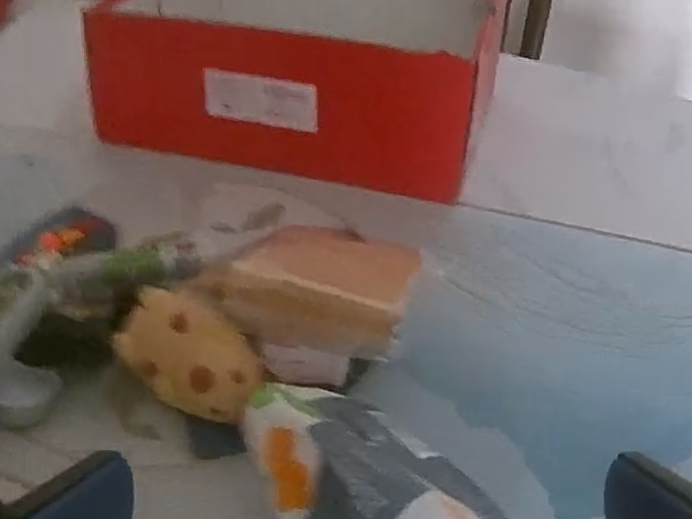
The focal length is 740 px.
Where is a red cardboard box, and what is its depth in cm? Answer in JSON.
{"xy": [325, 65], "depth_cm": 44.1}
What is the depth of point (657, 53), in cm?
130.1
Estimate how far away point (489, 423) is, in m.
0.347
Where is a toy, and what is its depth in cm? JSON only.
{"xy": [191, 358], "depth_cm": 30.6}
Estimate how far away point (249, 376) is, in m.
0.308
